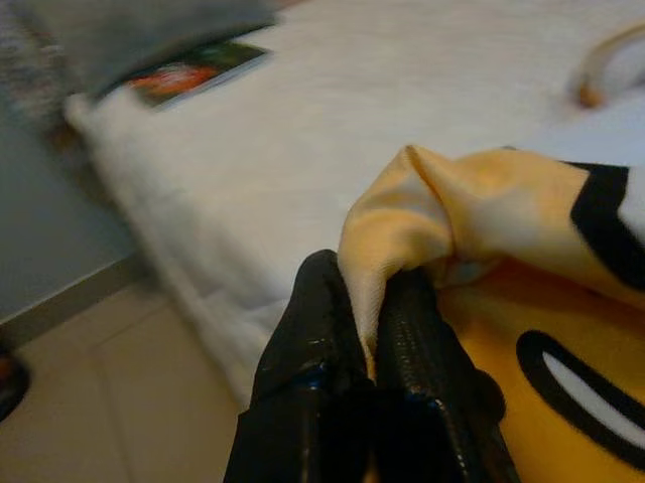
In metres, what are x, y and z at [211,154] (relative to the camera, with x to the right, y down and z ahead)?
(-0.116, -0.088, 0.428)

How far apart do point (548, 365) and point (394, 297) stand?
0.044 meters

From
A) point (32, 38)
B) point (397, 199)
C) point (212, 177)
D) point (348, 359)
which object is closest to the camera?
point (348, 359)

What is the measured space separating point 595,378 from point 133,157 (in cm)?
53.9

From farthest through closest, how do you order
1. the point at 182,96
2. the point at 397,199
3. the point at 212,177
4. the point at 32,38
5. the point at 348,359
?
the point at 32,38 > the point at 182,96 > the point at 212,177 > the point at 397,199 > the point at 348,359

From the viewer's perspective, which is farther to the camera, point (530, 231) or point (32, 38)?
point (32, 38)

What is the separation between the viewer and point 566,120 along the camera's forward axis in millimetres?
316

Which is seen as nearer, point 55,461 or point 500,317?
point 500,317

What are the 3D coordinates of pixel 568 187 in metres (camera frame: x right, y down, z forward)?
(0.046, -0.010, 0.077)

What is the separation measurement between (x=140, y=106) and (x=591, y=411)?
2.216 ft

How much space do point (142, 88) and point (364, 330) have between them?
720mm

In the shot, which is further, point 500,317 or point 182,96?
point 182,96

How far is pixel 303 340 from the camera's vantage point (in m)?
0.063

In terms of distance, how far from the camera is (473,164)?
0.086 meters

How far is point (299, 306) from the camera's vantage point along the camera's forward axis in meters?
0.068

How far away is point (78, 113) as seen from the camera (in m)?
0.774

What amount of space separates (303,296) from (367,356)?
0.57 inches

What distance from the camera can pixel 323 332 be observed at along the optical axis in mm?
63

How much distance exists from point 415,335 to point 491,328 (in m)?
0.038

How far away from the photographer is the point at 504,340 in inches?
3.56

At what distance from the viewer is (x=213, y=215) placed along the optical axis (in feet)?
1.124

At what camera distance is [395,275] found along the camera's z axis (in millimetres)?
72

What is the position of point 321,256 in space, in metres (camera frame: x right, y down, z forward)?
(0.000, 0.003, 0.079)
